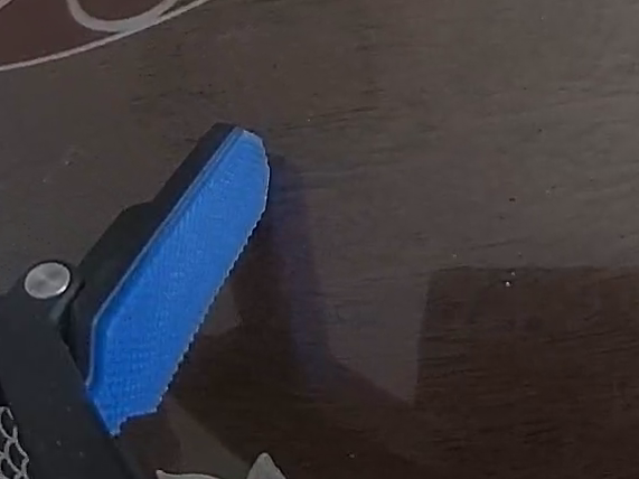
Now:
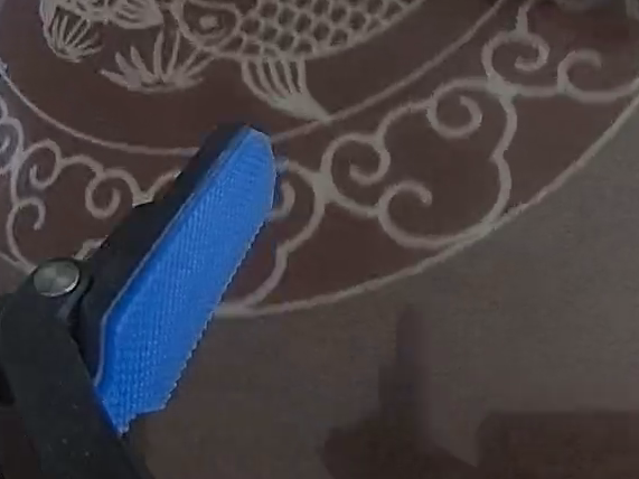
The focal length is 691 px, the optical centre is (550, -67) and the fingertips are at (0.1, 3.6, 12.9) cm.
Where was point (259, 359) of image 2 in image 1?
[180, 61]
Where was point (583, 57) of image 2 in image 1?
out of view
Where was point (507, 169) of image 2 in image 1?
out of view
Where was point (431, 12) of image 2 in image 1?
out of view
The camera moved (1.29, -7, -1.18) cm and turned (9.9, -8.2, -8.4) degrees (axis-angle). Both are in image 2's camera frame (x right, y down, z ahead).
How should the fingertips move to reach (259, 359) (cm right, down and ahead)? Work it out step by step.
Match in image 1: (180, 61)
Lens distortion: too large to triangulate
Depth ≈ 14.1 cm
Right of the camera ≈ -7.5 cm
Down from the camera ≈ 10.9 cm
Offset = (right, down, depth) - fingertips = (-7.5, 10.9, 14.1) - (0.1, 3.6, 12.9) = (-7.6, 7.3, 1.2) cm
Between the fingers? no
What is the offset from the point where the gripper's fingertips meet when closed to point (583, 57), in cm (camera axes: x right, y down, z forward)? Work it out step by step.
Match in image 1: out of view, so can't triangulate
Depth ≈ 20.5 cm
Right of the camera = (x - centre x) · depth / focal length = (583 - 550) · 20.5 / 691 = 1.0 cm
Down from the camera = (y - centre y) · depth / focal length = (57 - (-67)) · 20.5 / 691 = 3.7 cm
Offset = (right, down, depth) - fingertips = (1.0, 3.7, 20.5) - (0.1, 3.6, 12.9) = (0.9, 0.1, 7.6) cm
Between the fingers? no
